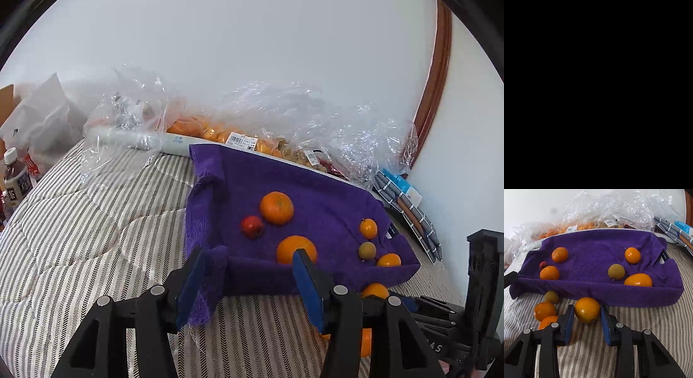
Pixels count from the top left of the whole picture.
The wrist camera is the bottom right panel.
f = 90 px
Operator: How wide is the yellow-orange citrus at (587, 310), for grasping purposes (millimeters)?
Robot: about 32 mm
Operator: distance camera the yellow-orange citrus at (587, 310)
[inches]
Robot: about 4.2 in
